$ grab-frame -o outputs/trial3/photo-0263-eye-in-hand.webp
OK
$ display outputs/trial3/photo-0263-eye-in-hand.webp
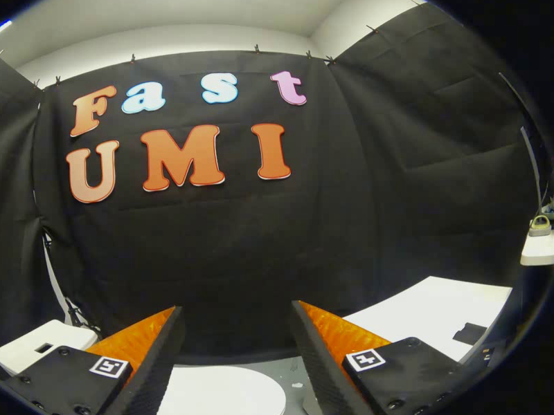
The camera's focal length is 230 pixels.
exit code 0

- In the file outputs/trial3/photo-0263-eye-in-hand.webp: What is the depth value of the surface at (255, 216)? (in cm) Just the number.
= 110.3
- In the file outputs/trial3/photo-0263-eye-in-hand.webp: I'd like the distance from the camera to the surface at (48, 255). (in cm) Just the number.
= 78.3
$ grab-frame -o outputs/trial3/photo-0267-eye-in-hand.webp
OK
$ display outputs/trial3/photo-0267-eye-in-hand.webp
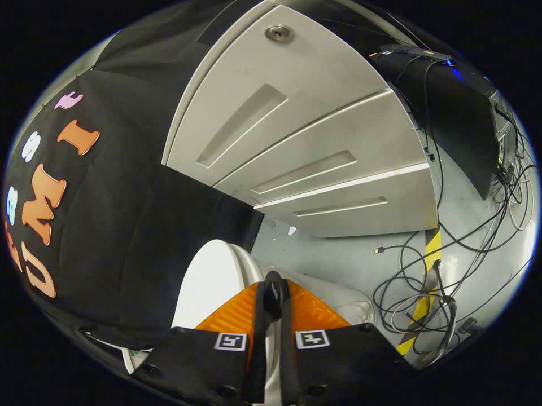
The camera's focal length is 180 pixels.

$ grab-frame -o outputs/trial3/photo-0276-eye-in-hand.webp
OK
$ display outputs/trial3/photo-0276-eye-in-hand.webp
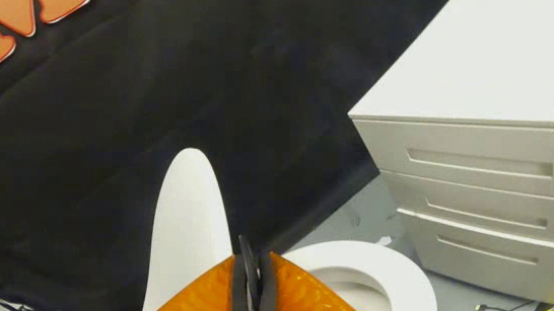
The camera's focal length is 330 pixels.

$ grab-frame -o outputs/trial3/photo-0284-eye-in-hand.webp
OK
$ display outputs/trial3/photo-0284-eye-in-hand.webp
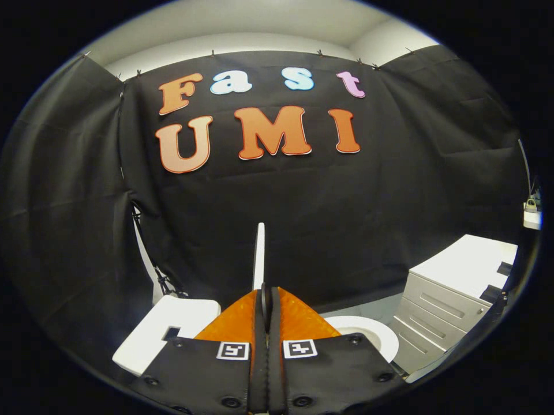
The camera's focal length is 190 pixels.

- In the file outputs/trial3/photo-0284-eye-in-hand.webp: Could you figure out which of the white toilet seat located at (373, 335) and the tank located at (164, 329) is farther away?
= white toilet seat
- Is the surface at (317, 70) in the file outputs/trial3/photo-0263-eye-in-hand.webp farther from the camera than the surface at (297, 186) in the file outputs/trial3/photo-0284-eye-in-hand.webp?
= yes
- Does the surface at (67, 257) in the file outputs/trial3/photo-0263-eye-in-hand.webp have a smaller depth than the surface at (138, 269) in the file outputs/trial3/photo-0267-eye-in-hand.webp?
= no
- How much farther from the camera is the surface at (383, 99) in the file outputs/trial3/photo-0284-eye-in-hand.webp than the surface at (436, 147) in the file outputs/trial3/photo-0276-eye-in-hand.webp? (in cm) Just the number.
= 59.9
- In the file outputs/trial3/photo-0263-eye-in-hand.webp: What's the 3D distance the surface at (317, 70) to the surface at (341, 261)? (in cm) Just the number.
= 147.2
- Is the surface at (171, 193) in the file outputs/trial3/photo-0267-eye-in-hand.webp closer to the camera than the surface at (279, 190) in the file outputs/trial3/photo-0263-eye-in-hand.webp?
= yes
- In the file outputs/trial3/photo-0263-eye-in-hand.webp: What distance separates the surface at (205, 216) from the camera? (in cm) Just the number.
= 103.6
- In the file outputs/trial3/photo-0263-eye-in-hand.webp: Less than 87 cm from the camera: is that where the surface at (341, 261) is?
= no
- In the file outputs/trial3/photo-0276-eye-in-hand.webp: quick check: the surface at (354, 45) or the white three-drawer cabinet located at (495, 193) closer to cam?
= white three-drawer cabinet located at (495, 193)
